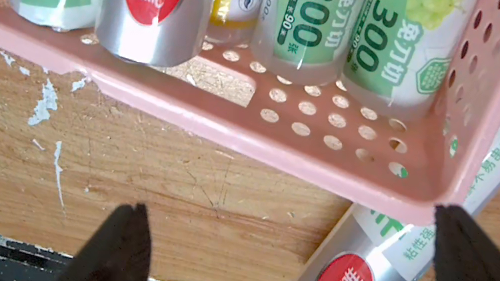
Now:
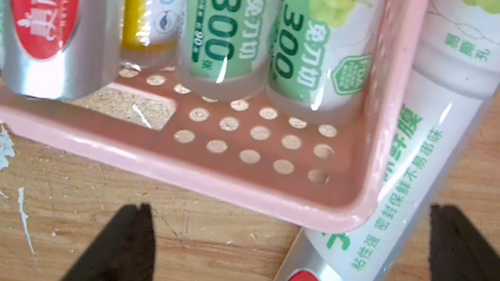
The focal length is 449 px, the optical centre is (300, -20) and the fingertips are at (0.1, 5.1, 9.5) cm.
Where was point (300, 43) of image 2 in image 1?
[390, 39]
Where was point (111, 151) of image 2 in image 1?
[200, 121]
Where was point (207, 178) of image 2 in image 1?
[297, 160]
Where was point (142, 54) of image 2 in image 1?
[219, 28]
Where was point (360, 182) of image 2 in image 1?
[446, 180]
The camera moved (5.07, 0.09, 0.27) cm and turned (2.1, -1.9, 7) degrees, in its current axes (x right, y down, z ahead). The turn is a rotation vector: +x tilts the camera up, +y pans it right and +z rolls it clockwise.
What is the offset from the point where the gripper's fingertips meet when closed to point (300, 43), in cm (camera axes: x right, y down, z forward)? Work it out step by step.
Same point in image 1: (390, 39)
Lens distortion: small
Without the rotation = (390, 39) rotated by (-2.1, 1.9, -7) degrees = (414, 44)
Disparity in x = 414 − 300 = 114 px
Pixels from centre = 414 − 300 = 114 px
Depth = (focal length × move right − pixels from centre × move ahead) / disparity = (449 × 5.07 − 114 × 0.27) / 114 = (2276.43 − 30.78) / 114 = 2245.65 / 114 = 19.7 cm
Right of the camera ≈ 0.0 cm
Down from the camera ≈ 2.6 cm
From the fingertips = (right, down, depth) − fingertips = (0.0, 2.6, 19.7) − (0.1, 5.1, 9.5) = (-0.1, -2.5, 10.2) cm
Between the fingers? no
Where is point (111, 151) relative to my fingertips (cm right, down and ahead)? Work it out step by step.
Same point in image 1: (200, 121)
Lens distortion: small
Without the rotation = (200, 121) rotated by (-2.1, 1.9, -7) degrees = (233, 149)
Disparity in x = 233 − 111 = 122 px
Pixels from centre = 233 − 300 = -67 px
Depth = (focal length × move right − pixels from centre × move ahead) / disparity = (449 × 5.07 − (-67) × 0.27) / 122 = (2276.43 − (-18.09)) / 122 = 2294.52 / 122 = 18.8 cm
Right of the camera ≈ -7.9 cm
Down from the camera ≈ 6.7 cm
From the fingertips = (right, down, depth) − fingertips = (-7.9, 6.7, 18.8) − (0.1, 5.1, 9.5) = (-8.0, 1.6, 9.3) cm
Between the fingers? no
